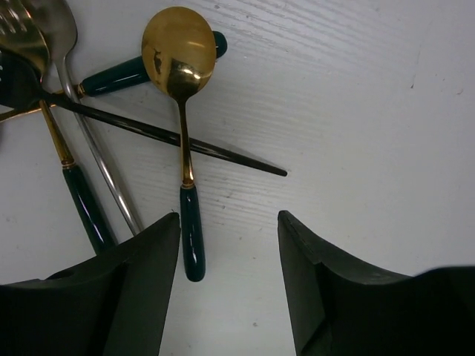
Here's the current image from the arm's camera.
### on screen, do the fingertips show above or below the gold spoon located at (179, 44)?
below

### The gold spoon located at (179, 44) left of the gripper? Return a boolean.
true

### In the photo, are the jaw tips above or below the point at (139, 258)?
above

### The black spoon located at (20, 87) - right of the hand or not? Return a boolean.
false

